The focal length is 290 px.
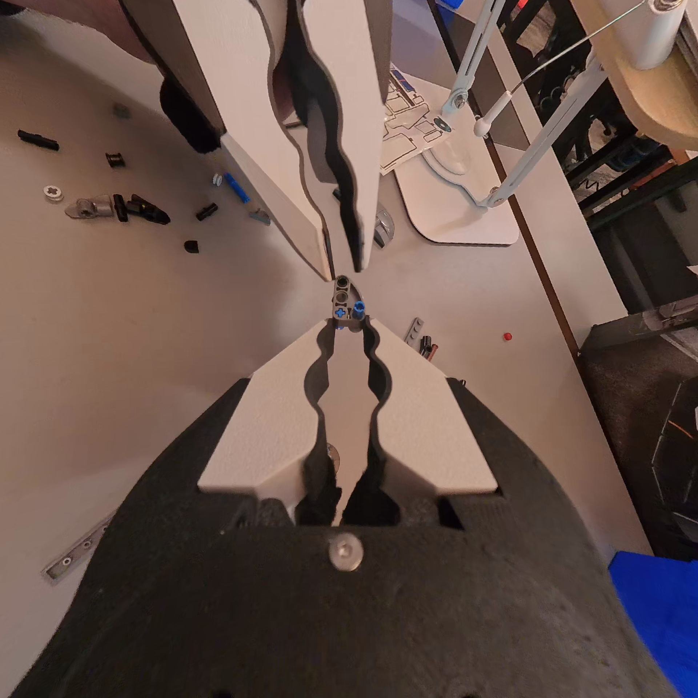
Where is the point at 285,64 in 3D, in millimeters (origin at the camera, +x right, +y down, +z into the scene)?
(-28, -127, 131)

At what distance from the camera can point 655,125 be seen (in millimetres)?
162

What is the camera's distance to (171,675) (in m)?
0.038

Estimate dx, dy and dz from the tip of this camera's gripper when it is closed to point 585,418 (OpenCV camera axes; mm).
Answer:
(256, 90, 165)

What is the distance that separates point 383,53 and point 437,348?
0.190m

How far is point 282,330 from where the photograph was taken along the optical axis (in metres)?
0.205

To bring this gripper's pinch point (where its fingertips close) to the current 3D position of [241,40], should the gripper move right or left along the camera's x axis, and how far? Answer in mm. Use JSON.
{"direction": "left", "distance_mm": 36}

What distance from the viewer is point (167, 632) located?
0.134 ft

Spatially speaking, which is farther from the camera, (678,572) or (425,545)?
(678,572)

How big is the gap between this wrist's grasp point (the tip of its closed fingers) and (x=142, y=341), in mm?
121

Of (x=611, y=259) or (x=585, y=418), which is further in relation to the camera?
(x=611, y=259)

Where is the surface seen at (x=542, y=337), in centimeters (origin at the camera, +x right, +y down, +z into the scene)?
(21.6, -1.3, 32.7)

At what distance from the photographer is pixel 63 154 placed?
0.178 metres

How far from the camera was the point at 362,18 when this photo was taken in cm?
10.8

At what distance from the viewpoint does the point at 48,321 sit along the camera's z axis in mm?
153

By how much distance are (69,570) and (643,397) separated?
455 mm

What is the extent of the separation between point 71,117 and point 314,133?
169 mm

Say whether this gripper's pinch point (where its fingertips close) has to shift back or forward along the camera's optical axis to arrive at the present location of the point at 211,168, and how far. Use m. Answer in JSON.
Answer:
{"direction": "forward", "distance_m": 0.064}

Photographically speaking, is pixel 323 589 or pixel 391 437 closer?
pixel 323 589

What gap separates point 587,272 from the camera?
0.412m

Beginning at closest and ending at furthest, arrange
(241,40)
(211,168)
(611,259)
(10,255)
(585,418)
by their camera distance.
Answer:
(241,40) → (10,255) → (211,168) → (585,418) → (611,259)

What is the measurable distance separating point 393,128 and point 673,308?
1.127 feet

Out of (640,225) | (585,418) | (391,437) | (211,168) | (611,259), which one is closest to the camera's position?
(391,437)

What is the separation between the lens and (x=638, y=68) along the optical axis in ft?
0.538

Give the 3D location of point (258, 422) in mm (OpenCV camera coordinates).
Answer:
(-24, 20, 78)

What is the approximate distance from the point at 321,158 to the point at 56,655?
0.595 ft
